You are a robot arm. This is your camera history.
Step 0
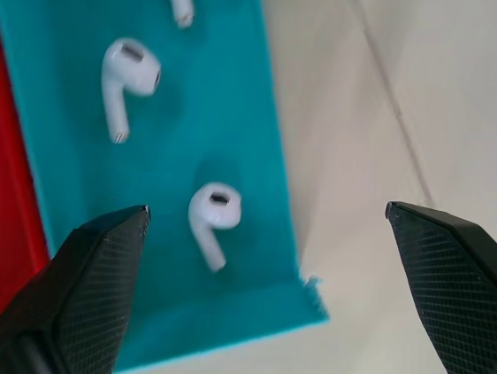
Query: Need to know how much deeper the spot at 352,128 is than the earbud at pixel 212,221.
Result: 2.6 centimeters
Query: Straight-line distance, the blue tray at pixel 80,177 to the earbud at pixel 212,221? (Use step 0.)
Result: 5.7 centimeters
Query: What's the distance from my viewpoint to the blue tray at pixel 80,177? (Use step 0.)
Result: 14.3 centimeters
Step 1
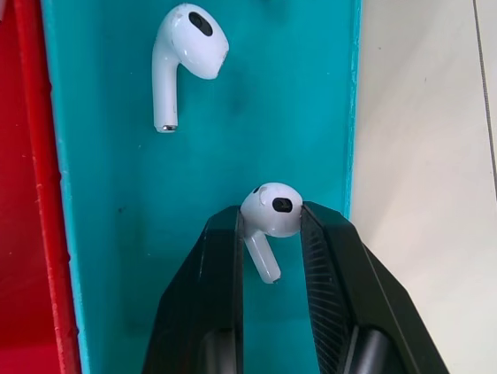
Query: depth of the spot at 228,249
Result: 7.1 centimeters
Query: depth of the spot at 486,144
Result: 14.7 centimeters
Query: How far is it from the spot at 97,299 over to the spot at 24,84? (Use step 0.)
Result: 9.1 centimeters
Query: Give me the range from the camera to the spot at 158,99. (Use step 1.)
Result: 10.8 centimeters
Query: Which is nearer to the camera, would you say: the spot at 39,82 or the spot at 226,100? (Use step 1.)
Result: The spot at 39,82
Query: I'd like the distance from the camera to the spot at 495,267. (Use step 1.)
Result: 15.9 centimeters
